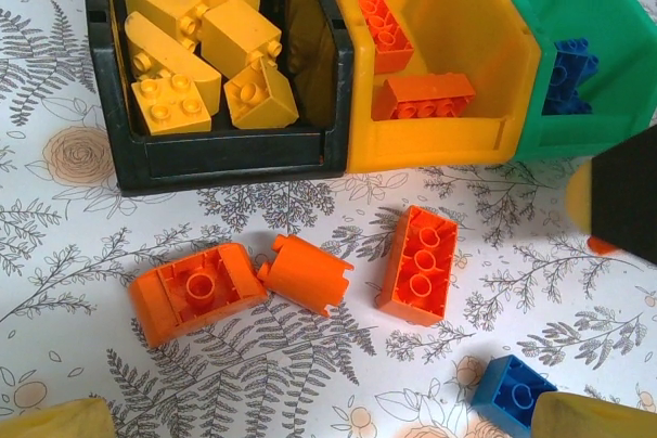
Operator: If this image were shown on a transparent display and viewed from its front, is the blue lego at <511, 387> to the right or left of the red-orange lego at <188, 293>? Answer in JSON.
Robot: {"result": "right"}
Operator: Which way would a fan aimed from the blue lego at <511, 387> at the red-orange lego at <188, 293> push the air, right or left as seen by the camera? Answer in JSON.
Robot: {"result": "left"}
